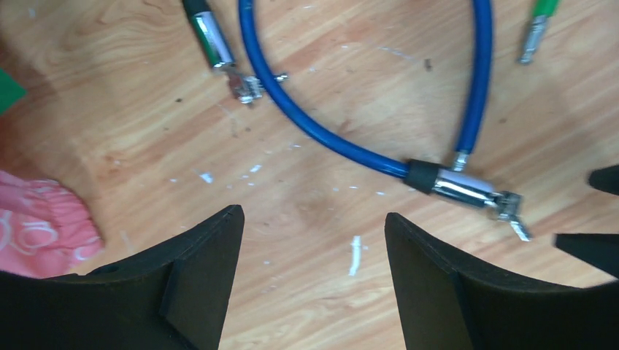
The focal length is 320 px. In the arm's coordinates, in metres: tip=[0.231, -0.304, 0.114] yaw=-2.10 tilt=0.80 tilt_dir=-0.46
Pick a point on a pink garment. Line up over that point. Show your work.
Pink garment: pixel (50, 240)
Where the gripper would land: (325, 192)
Offset right in the image ~ -0.200 m
Offset up in the image ~ -0.036 m
Image right, in the arm's axes = (cos(yaw), sin(yaw)) = (cos(-2.10), sin(-2.10)) = (-0.505, -0.863)
Image up, in the arm's axes = (-sin(yaw), cos(yaw)) = (0.863, -0.505)
Move = offset right * image right + offset up * image up = -0.200 * (-0.505, -0.863) + (-0.036) * (0.863, -0.505) = (0.070, 0.191) m
Target = tip + move = (0.231, -0.304) + (0.070, 0.191) = (0.301, -0.113) m
Length of the move = sqrt(0.070**2 + 0.191**2) = 0.203 m
Lined up already (within 0.02 m)? 0.203 >= 0.02, so no
